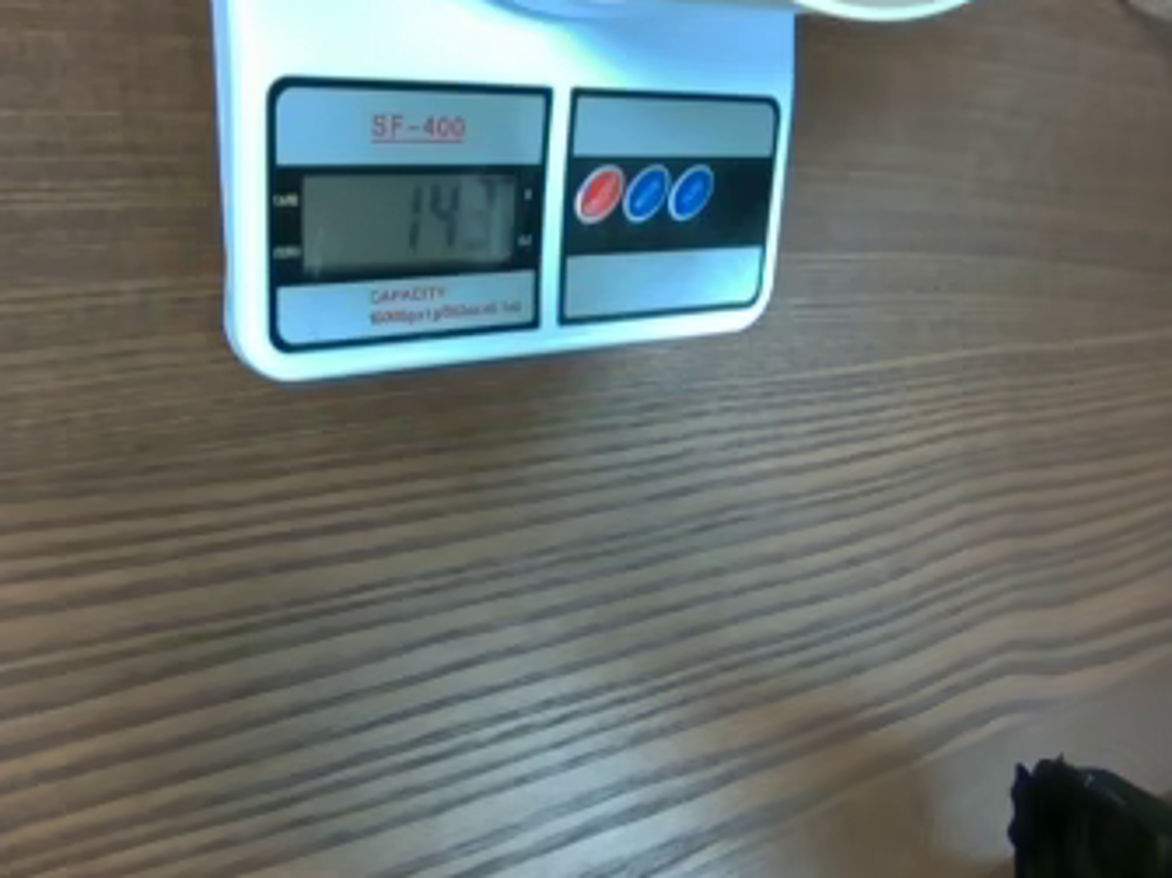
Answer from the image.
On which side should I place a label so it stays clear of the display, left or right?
Right.
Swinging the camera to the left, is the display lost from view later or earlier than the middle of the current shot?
Later.
